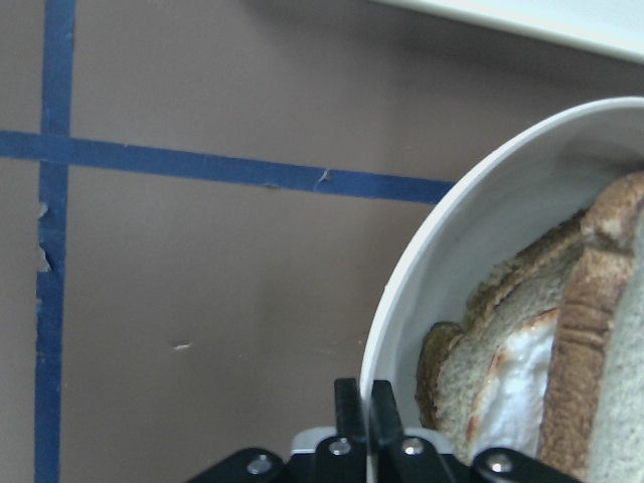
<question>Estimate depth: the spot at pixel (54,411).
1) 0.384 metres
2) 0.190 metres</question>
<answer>2)</answer>
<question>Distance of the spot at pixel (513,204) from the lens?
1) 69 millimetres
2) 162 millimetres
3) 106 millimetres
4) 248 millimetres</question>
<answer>2)</answer>
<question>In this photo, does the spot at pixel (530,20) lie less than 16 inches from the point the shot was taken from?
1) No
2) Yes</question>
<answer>2)</answer>
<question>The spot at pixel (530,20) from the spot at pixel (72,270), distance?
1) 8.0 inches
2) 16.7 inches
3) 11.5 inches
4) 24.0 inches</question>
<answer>1)</answer>
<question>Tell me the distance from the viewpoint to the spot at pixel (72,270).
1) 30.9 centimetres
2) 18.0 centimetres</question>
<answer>2)</answer>
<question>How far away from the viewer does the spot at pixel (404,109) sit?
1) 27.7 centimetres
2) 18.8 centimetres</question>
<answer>2)</answer>
